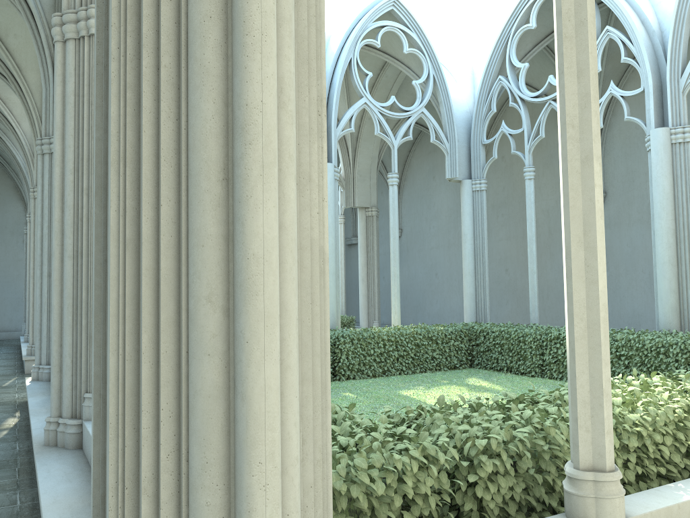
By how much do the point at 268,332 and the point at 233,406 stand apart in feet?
0.75

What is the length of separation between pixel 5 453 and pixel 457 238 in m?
16.2

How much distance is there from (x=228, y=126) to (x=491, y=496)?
6.73 feet

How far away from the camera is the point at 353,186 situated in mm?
17200

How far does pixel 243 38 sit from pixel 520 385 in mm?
8888

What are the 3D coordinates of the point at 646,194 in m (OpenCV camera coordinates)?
(7.22, -1.54, 14.30)

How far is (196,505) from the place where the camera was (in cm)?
161

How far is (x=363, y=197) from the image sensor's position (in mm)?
17167

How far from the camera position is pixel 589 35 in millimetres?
2672

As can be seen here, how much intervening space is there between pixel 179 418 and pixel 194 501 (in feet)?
0.74

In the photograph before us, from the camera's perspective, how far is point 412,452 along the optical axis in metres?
2.59

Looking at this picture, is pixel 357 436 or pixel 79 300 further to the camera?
pixel 79 300

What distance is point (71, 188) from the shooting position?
5095 millimetres

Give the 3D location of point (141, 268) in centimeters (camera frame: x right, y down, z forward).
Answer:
(-57, 3, 169)

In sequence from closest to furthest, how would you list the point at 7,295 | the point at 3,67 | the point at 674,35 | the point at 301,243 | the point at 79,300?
the point at 301,243 → the point at 79,300 → the point at 674,35 → the point at 3,67 → the point at 7,295

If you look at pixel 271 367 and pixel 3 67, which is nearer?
pixel 271 367

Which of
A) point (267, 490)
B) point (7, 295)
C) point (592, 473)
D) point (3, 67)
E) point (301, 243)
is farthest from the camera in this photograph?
point (7, 295)

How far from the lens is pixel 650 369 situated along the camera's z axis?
8.48m

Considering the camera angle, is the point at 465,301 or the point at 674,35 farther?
the point at 465,301

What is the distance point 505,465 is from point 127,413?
81.4 inches

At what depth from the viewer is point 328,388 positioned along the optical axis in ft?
6.62

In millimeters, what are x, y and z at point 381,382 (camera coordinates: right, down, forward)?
(613, 2091, 10160)

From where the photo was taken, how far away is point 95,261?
207 centimetres
